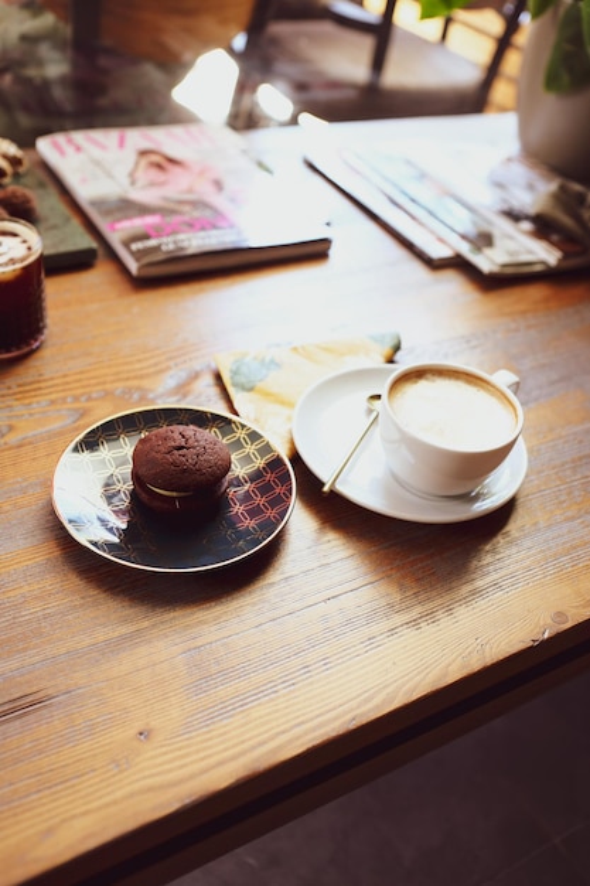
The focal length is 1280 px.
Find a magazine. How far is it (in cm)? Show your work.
Pixel: (183, 197)
Endpoints: (38, 152), (330, 239)
Apparent size = √((330 - 38)² + (239 - 152)²) = 305 px
Real size ≈ 26.7 cm
Depth = focal length × real size / apparent size = 1280 × 26.7 / 305 = 112.1 cm
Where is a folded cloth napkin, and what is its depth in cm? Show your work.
Pixel: (292, 377)
Endpoints: (232, 401), (398, 336)
Apparent size = √((398 - 232)² + (401 - 336)²) = 178 px
Real size ≈ 13.2 cm
Depth = focal length × real size / apparent size = 1280 × 13.2 / 178 = 94.9 cm
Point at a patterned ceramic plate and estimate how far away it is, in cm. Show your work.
Pixel: (146, 534)
Endpoints: (53, 491), (293, 500)
Apparent size = √((293 - 53)² + (500 - 491)²) = 240 px
Real size ≈ 15.4 cm
Depth = focal length × real size / apparent size = 1280 × 15.4 / 240 = 82.1 cm
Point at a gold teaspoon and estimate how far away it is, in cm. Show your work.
Pixel: (344, 463)
Endpoints: (326, 493), (379, 394)
Apparent size = √((379 - 326)² + (493 - 394)²) = 112 px
Real size ≈ 8.2 cm
Depth = focal length × real size / apparent size = 1280 × 8.2 / 112 = 93.7 cm
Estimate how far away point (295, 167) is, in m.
1.24
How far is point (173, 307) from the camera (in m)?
1.02
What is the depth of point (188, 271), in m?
1.06
